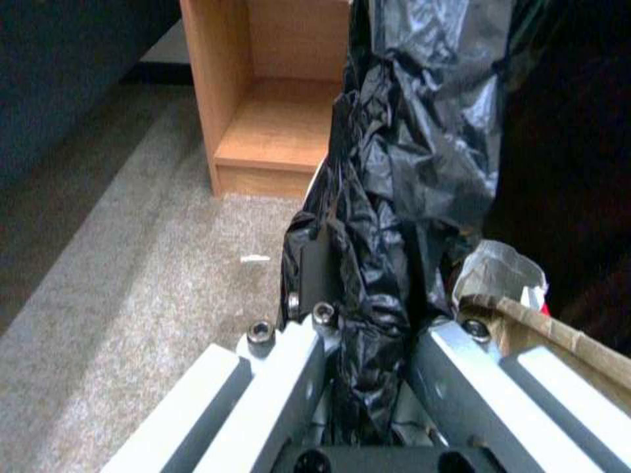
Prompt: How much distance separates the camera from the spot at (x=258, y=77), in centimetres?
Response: Around 84.0 cm

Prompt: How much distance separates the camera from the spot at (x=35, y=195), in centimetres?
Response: Around 65.7 cm

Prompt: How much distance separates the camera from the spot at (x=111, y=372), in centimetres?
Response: Around 43.9 cm

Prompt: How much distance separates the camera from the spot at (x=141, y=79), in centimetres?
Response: Around 97.3 cm

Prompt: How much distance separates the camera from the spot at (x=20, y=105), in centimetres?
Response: Around 35.5 cm

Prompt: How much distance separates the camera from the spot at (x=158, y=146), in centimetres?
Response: Around 76.8 cm

